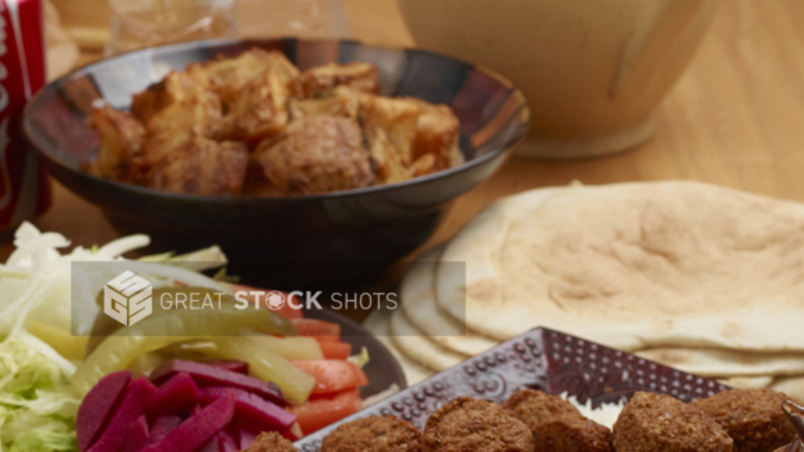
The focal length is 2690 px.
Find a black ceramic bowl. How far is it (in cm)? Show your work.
Location: (285, 218)
Edge pixels: (46, 162), (500, 162)
Size in pixels = 500 - 46 = 454 px
Physical size: about 19.6 cm
Distance = focal length * physical size / size in pixels = 2690 * 19.6 / 454 = 116.1 cm
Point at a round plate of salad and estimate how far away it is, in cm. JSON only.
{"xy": [49, 394], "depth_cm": 105.0}
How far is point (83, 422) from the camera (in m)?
1.014
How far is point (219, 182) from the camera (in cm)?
115.0
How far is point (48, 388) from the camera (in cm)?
105.9
